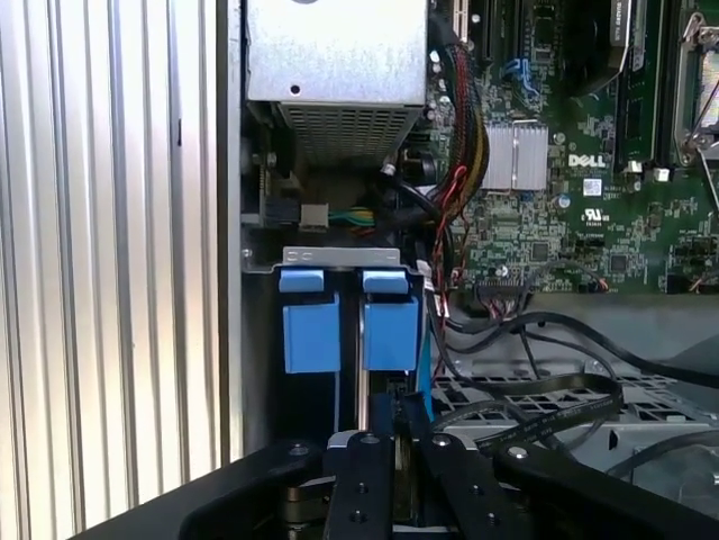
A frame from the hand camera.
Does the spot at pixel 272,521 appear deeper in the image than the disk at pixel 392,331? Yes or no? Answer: no
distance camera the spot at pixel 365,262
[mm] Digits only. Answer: 168
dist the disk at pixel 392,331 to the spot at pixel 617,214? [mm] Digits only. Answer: 231
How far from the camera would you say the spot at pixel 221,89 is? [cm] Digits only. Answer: 15.0
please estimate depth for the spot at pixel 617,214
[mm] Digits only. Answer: 313
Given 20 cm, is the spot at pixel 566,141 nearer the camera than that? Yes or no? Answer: no
